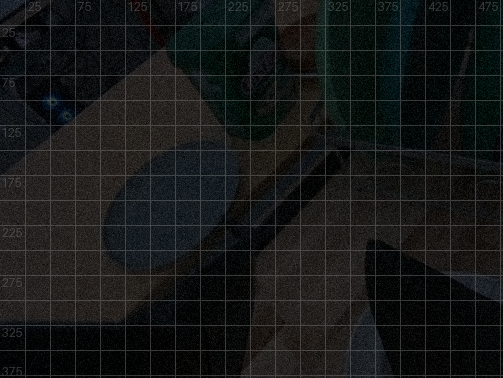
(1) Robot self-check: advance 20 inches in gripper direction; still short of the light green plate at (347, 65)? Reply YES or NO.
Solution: NO.
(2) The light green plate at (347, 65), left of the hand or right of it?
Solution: Right.
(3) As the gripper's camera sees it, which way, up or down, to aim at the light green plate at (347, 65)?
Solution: Up.
